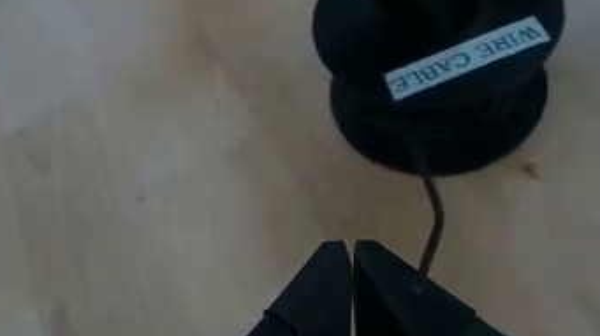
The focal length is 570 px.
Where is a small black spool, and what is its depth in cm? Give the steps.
Position in the image: (468, 120)
Edge pixels: (333, 80), (563, 26)
Apparent span = √((563 - 333)² + (80 - 26)²) = 236 px
True span ≈ 6.1 cm
Depth = focal length · true span / apparent span = 570 · 6.1 / 236 = 14.7 cm
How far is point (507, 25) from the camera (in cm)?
15.2
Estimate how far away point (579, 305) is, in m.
0.142
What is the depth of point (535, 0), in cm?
15.5
